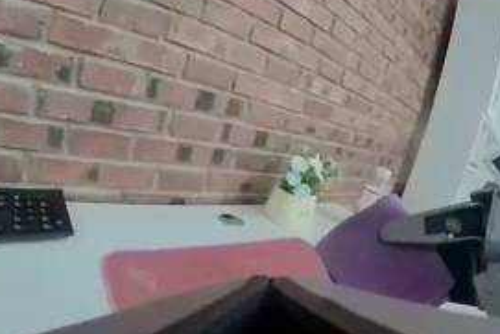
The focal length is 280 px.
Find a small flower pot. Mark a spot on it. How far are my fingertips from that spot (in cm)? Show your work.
Where the fingertips would meet: pixel (286, 272), depth ≈ 11.0 cm
Small flower pot: pixel (294, 213), depth ≈ 63.0 cm
Ahead = object depth − fingertip depth = 63.0 − 11.0 = 52.0 cm
Right of the fingertips ≈ 5.4 cm
Down from the fingertips ≈ 10.5 cm
Total distance = √(ahead² + right² + down²) = √(52.0² + 5.4² + 10.5²) = 53.3 cm
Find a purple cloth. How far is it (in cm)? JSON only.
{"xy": [355, 255], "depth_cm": 29.2}
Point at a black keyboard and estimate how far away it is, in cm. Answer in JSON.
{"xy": [23, 213], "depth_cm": 31.0}
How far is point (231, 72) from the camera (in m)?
0.587
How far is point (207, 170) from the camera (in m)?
0.621
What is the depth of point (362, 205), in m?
0.714
